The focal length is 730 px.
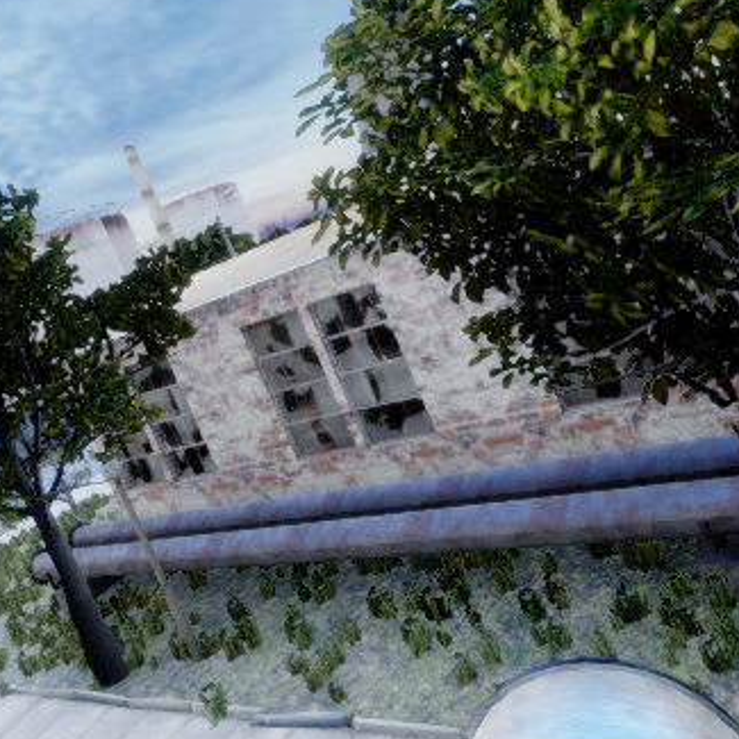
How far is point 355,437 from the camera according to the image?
15058mm

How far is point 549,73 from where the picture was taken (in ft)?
10.8

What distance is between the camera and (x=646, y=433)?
38.4 ft

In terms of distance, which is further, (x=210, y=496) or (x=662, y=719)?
(x=210, y=496)

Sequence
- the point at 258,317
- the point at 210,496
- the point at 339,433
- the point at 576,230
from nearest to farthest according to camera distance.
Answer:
the point at 576,230, the point at 258,317, the point at 210,496, the point at 339,433

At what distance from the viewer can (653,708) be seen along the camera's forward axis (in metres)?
5.00

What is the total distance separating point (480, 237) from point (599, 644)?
5359 mm

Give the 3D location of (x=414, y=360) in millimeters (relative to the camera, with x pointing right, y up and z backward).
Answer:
(854, 249, -13508)

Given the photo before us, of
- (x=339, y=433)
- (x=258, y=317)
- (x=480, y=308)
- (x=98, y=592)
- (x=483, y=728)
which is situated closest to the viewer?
(x=483, y=728)

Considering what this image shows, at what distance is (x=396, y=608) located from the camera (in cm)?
1119

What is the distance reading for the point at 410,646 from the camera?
9945mm

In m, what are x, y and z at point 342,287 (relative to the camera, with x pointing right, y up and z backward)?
(-0.50, 1.62, -13.71)

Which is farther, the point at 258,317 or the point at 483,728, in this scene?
the point at 258,317

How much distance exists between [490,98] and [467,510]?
7.33m

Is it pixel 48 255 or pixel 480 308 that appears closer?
pixel 48 255

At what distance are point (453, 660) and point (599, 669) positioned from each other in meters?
4.59

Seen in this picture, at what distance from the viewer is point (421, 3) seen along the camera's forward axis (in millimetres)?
4249

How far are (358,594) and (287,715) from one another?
2607 mm

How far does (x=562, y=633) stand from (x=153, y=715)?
621 cm

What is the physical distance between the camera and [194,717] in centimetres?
1099

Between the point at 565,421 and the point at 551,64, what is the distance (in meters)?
9.70

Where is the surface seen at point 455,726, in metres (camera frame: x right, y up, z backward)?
(0.95, -3.77, -8.58)

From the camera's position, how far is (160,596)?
14725 millimetres
